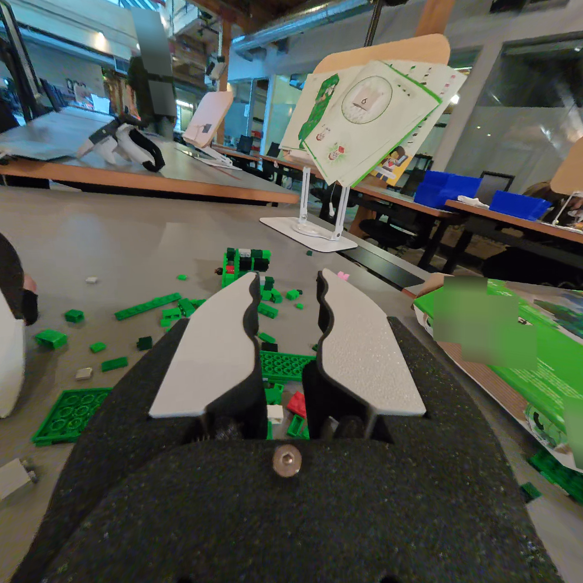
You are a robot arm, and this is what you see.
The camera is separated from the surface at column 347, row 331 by 87 millimetres.
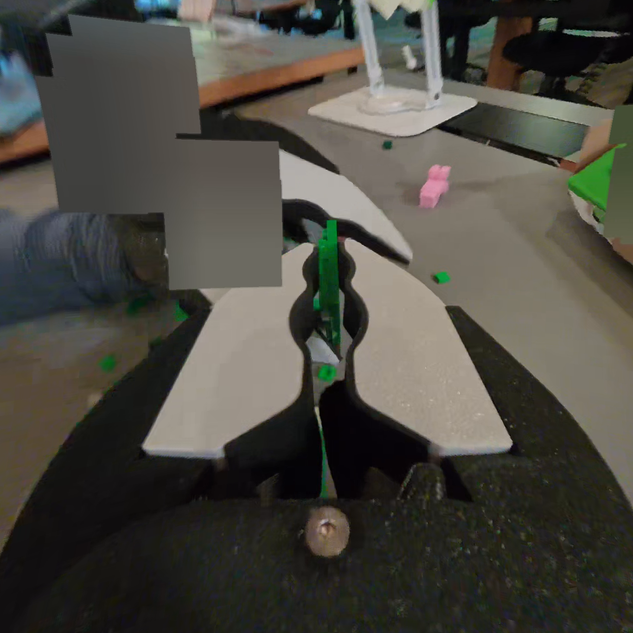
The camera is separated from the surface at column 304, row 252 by 117 millimetres.
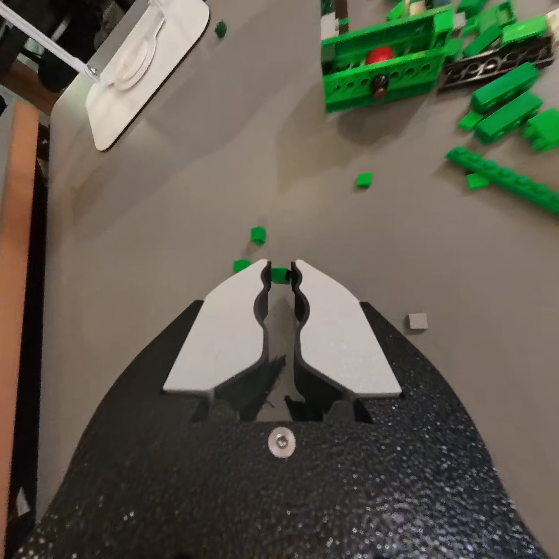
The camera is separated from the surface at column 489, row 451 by 103 millimetres.
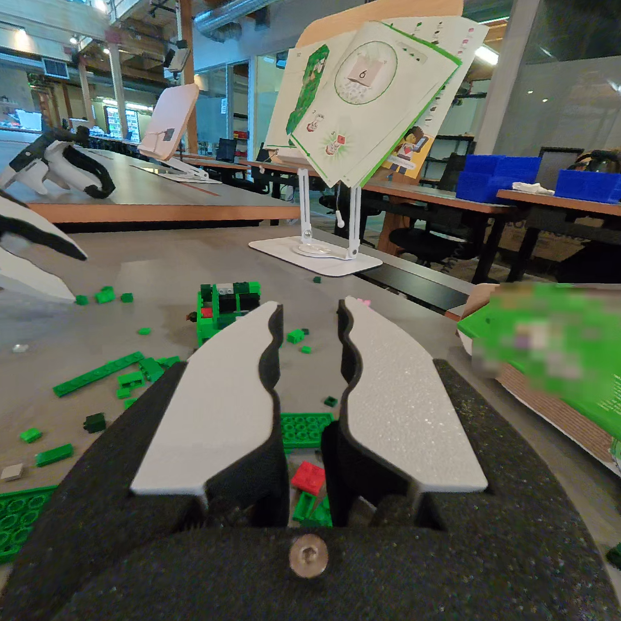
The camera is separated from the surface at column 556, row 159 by 2161 millimetres.
